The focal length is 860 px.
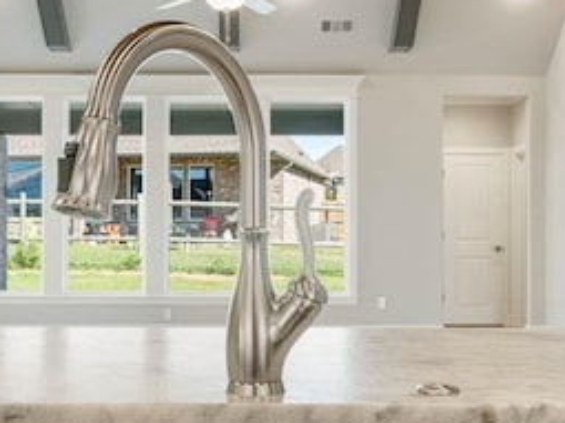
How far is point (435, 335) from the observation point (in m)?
1.64

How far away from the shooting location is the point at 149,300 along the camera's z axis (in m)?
8.91

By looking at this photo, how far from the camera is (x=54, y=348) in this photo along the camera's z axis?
4.73 feet

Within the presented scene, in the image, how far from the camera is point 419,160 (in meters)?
8.90

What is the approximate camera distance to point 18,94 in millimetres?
8873

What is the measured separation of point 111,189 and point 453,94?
27.2ft

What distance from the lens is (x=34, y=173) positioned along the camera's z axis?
9.06 metres

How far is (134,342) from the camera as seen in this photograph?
150cm

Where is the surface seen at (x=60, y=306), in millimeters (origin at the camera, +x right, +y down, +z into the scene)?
(-2304, 988, 8867)

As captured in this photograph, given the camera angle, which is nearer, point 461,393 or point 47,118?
point 461,393

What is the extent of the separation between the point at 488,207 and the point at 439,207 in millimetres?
1588

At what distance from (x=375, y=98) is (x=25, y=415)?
811cm

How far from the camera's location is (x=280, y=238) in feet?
29.8

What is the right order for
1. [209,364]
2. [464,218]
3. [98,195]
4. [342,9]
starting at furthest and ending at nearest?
[464,218], [342,9], [209,364], [98,195]

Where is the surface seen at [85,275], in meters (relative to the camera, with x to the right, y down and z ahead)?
(-2.06, 0.67, 8.92)

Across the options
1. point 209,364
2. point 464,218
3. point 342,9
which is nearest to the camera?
point 209,364

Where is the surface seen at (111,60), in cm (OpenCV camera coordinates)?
(-20, -18, 100)

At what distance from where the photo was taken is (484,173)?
10237 mm

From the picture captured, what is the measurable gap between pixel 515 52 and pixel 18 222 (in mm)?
5424

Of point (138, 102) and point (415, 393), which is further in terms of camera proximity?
point (138, 102)

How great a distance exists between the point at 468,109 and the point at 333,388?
9491mm

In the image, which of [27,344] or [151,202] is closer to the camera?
[27,344]

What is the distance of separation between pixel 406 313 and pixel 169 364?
308 inches
